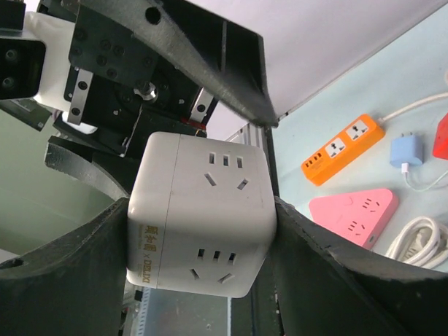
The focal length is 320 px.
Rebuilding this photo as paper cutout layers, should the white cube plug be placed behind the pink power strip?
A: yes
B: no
B
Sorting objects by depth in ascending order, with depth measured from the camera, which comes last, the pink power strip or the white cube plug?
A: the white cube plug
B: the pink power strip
B
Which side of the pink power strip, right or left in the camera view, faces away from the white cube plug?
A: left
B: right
B
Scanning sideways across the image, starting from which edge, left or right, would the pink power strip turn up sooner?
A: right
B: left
A
